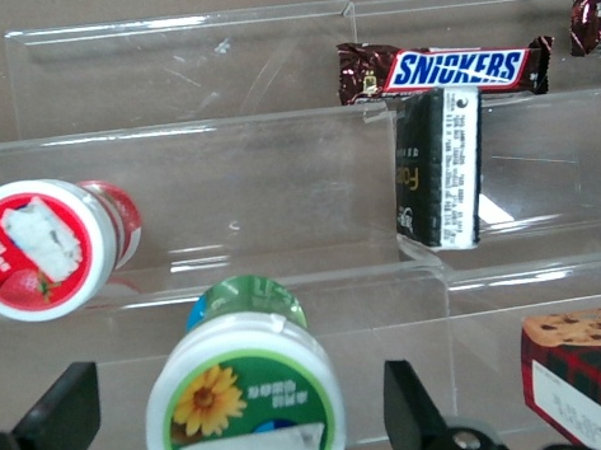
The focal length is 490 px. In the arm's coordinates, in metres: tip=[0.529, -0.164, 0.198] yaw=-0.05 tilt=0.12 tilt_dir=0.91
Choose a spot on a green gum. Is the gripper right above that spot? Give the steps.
Green gum: pixel (244, 422)
Spot straight below the gripper: (243, 368)
Offset right in the picture ≈ 0.000 m
Offset up in the picture ≈ -0.004 m
Picture right, in the arm's axes = (cos(yaw), sin(yaw)) = (cos(-0.05), sin(-0.05)) = (0.999, -0.050)
Picture up, in the arm's axes = (-sin(yaw), cos(yaw)) = (0.050, 0.999)
Move = offset right × picture right + offset up × picture up = 0.000 × (0.999, -0.050) + (-0.004) × (0.050, 0.999) = (0.000, -0.004) m
Goal = tip + move = (0.529, -0.164) + (0.000, -0.004) = (0.529, -0.168) m
Length of the move = √(0.000² + (-0.004)²) = 0.004 m
Lined up (within 0.02 m)? 0.004 < 0.02, so yes
